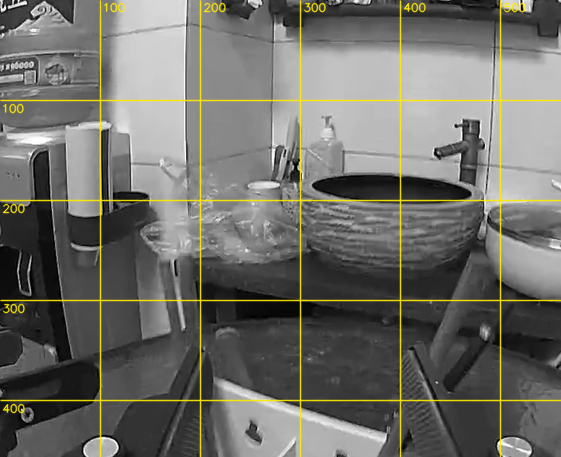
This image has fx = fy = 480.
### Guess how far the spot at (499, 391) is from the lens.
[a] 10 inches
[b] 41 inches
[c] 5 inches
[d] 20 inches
[d] 20 inches

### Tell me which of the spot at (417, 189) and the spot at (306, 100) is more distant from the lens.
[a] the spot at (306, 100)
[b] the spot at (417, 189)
[a] the spot at (306, 100)

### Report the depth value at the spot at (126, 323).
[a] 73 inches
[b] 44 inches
[b] 44 inches

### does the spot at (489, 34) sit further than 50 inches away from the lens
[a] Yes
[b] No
[b] No

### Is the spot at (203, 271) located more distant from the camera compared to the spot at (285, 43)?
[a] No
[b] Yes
[a] No

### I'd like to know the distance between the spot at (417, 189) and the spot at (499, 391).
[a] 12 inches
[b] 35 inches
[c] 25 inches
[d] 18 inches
[c] 25 inches

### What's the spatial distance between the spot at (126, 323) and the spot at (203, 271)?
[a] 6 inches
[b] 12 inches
[b] 12 inches

